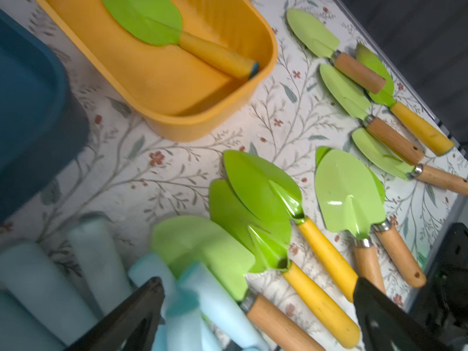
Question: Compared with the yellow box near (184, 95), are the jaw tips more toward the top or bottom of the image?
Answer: bottom

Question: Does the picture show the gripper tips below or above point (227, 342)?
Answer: above

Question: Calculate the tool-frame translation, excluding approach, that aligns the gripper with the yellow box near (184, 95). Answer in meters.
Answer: left 0.086m / up 0.061m

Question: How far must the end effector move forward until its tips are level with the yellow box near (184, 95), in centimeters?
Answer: 18.5cm

